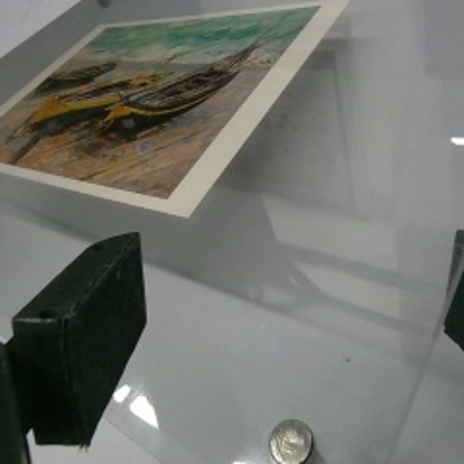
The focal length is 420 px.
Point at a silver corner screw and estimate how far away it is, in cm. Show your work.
Position in the image: (290, 441)
Opposite edges: (269, 441), (314, 441)
Size in pixels = 314 - 269 = 45 px
Real size ~ 1.4 cm
Depth = focal length * real size / size in pixels = 420 * 1.4 / 45 = 13.1 cm
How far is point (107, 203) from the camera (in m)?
0.228
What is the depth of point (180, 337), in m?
0.170
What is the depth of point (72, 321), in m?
0.065
